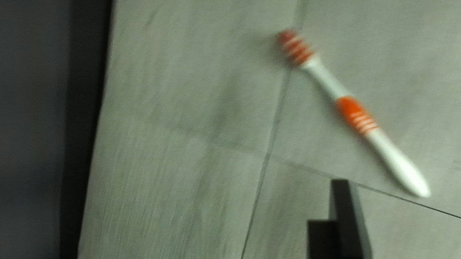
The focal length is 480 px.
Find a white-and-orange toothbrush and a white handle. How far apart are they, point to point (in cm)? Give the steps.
White-and-orange toothbrush: at (304, 58), depth ≈ 35.7 cm
White handle: at (404, 170), depth ≈ 35.2 cm
Offset in the image plane ≈ 11.2 cm
Depth offset = 35.7 − 35.2 = 0.5 cm
Straight-line distance = √(offset in the image plane² + depth offset²) = √(11.2² + 0.5²) = 11.2 cm
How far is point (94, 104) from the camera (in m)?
0.433
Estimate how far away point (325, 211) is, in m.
0.376
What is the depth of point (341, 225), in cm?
12.1
